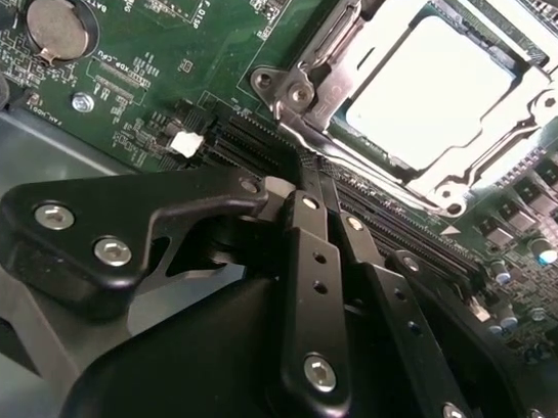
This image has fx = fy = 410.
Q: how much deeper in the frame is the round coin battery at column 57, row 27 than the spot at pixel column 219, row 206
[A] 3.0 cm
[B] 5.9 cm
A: [A] 3.0 cm
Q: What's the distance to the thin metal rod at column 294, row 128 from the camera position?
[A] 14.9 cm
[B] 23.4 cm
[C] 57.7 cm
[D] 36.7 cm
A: [A] 14.9 cm
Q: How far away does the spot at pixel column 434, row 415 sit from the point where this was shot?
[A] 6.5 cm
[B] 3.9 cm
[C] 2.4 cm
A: [A] 6.5 cm
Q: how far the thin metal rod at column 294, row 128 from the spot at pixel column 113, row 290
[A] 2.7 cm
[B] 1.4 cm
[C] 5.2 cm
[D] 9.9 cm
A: [D] 9.9 cm
